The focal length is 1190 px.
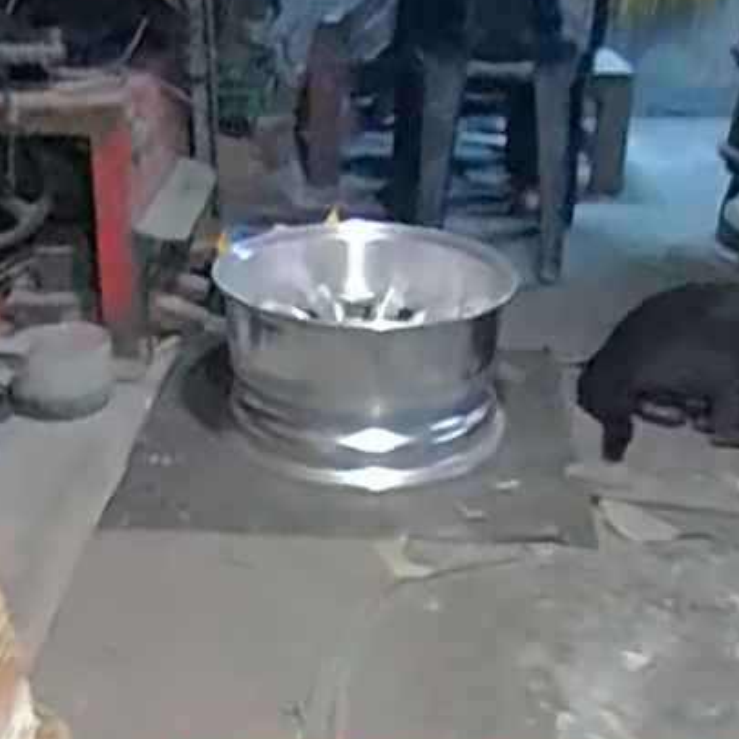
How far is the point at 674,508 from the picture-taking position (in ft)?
5.001

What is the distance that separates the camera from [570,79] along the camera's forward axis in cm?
266.1

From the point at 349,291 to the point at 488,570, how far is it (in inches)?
23.81

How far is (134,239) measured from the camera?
192.0 centimetres

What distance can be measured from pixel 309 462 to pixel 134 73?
737 mm

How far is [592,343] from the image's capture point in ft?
6.491

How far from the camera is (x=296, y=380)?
1.612 meters

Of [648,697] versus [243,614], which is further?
[243,614]

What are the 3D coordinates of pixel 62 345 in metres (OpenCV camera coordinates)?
(-0.477, -0.037, 1.849)

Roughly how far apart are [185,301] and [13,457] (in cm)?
50.0

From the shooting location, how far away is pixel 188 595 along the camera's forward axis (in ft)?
4.404

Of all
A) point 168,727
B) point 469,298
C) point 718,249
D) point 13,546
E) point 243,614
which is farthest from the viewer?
point 718,249

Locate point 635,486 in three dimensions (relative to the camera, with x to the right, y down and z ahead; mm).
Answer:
(353, 155, 1579)

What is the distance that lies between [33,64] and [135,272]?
0.357 metres

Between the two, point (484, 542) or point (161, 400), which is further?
point (161, 400)

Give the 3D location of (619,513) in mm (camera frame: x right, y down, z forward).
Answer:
(317, 183, 1512)

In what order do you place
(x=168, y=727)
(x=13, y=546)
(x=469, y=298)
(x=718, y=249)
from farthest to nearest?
(x=718, y=249)
(x=469, y=298)
(x=13, y=546)
(x=168, y=727)

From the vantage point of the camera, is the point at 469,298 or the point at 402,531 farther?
the point at 469,298

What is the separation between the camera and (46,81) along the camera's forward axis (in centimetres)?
183.1

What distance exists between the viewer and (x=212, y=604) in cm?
133.5

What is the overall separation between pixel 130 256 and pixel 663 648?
3.520 feet

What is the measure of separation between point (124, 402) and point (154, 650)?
691mm

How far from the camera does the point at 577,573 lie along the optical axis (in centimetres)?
138.4
